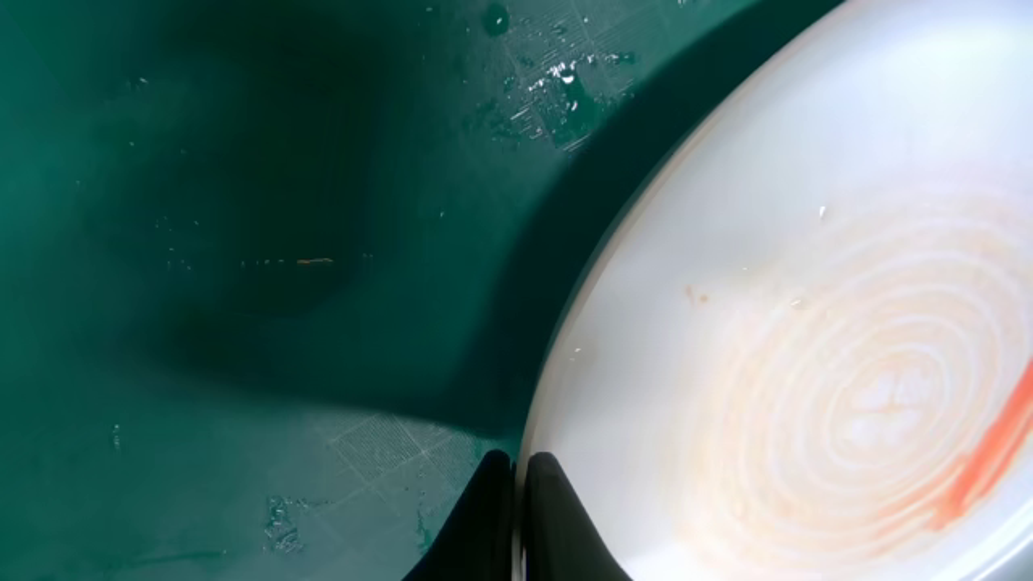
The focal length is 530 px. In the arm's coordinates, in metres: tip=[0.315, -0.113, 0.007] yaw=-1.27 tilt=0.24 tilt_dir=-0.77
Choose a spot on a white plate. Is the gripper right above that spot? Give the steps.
White plate: pixel (783, 409)
Spot straight below the gripper: (502, 438)
Error right in the picture ≈ 0.063 m
Error up in the picture ≈ 0.000 m
Picture right, in the arm's axes = (cos(yaw), sin(yaw)) = (cos(-1.27), sin(-1.27)) = (0.296, -0.955)
Picture up, in the arm's axes = (-sin(yaw), cos(yaw)) = (0.955, 0.296)
Move = error right · picture right + error up · picture up = 0.063 · (0.296, -0.955) + 0.000 · (0.955, 0.296) = (0.019, -0.060) m
New position = tip + move = (0.315, -0.113) + (0.019, -0.060) = (0.334, -0.173) m
Distance to move = √(0.019² + (-0.060)²) = 0.063 m
Lined up (within 0.02 m)? 0.063 ≥ 0.02, so no
